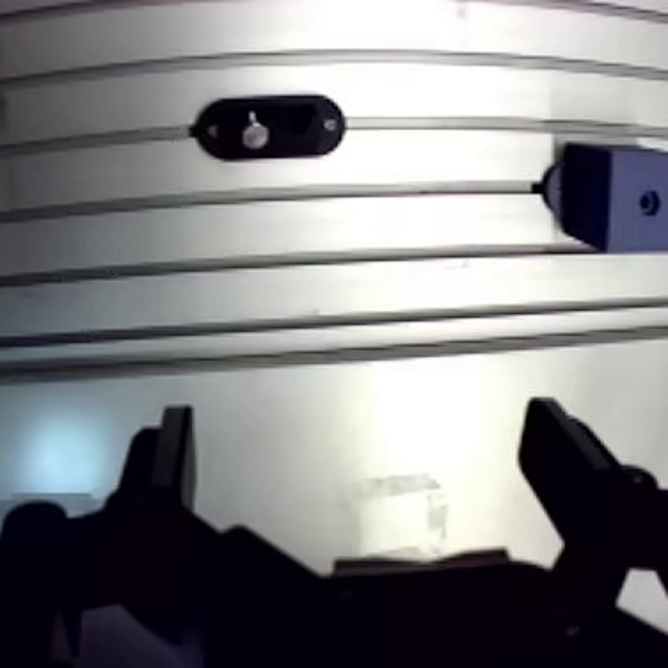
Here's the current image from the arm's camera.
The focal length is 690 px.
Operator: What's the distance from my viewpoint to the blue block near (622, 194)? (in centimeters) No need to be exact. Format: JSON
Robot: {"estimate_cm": 42}
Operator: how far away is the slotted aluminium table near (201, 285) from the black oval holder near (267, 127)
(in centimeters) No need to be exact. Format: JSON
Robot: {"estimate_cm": 13}
